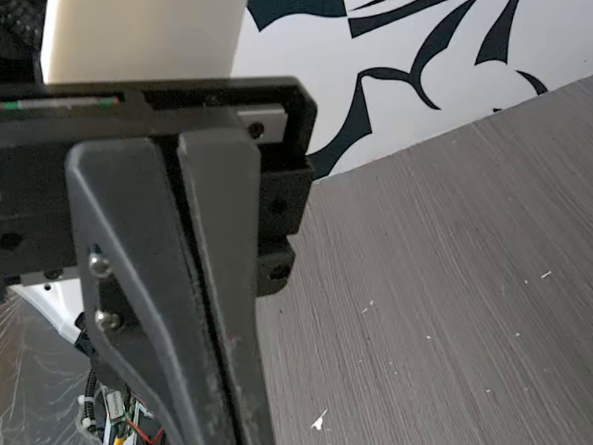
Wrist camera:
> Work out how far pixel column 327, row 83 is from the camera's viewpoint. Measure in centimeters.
68.2 cm.
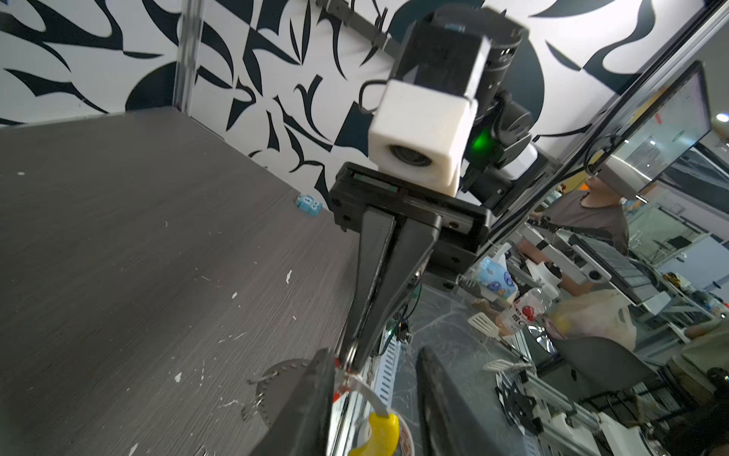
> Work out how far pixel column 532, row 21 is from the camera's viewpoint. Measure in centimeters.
55.5 cm.
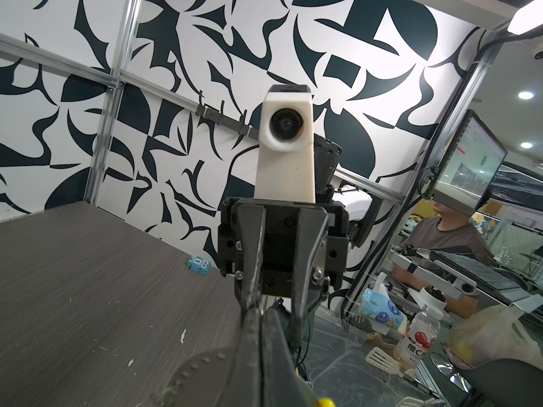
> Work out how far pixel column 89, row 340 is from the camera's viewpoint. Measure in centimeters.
41.6 cm.
